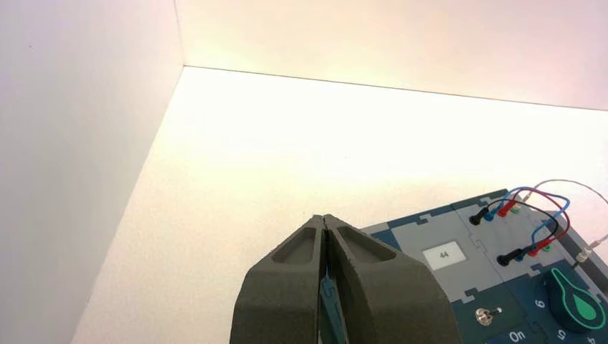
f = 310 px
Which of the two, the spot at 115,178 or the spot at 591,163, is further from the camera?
the spot at 591,163

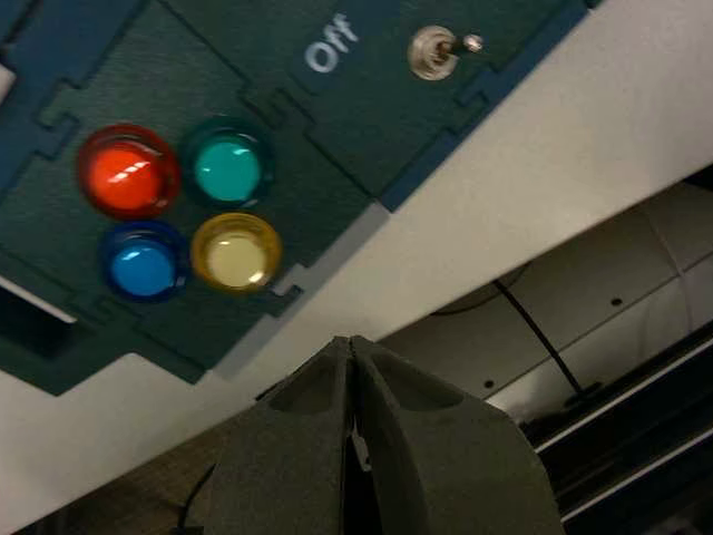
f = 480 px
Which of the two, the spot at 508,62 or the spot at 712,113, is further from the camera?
the spot at 712,113

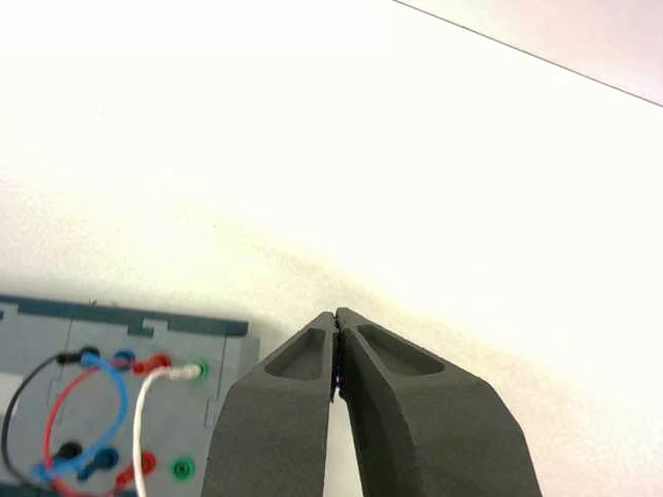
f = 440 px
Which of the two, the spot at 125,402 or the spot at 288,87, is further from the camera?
the spot at 288,87

